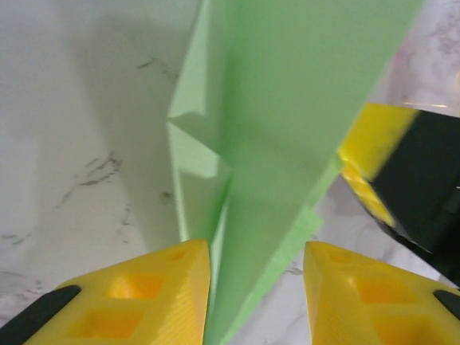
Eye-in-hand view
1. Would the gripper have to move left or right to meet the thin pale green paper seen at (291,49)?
right
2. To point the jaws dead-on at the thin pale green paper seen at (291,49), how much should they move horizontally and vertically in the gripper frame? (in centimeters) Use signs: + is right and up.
1.1, 5.3
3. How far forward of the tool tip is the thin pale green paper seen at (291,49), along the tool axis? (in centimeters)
4.2
